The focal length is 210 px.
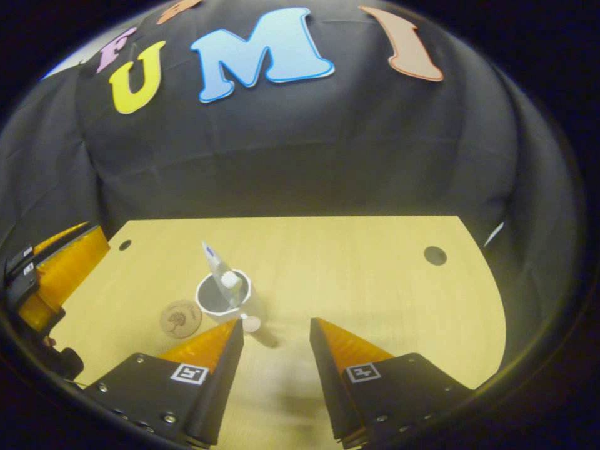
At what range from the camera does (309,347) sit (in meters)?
0.219

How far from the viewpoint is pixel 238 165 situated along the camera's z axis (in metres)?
0.489

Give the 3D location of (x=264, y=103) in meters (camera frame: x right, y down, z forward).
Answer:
(-0.074, -0.324, 0.385)

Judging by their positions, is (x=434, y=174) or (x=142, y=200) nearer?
(x=434, y=174)

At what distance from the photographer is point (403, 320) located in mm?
241

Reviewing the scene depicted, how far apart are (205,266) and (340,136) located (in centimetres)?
43.5

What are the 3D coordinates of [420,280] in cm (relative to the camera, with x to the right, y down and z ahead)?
(21.7, 10.8, 29.9)

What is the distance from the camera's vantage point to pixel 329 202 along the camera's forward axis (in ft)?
1.698

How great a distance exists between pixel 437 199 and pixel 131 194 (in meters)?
1.078

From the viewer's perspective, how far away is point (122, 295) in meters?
0.280

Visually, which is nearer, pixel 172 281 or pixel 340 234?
pixel 172 281

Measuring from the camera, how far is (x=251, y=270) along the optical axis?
0.354 meters

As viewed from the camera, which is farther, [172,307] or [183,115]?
[183,115]

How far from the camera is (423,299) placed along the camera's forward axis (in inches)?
10.46

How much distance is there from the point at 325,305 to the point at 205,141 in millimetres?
526

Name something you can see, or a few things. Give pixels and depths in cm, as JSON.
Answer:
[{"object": "wooden table", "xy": [376, 281], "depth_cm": 31.2}, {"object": "toothpaste tube", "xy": [215, 261], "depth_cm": 19.4}, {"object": "white-rimmed cup", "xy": [220, 302], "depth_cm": 26.2}, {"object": "round brown coaster", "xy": [180, 319], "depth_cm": 25.6}]

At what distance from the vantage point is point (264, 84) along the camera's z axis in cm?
35.3

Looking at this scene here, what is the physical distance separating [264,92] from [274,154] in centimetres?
18.1
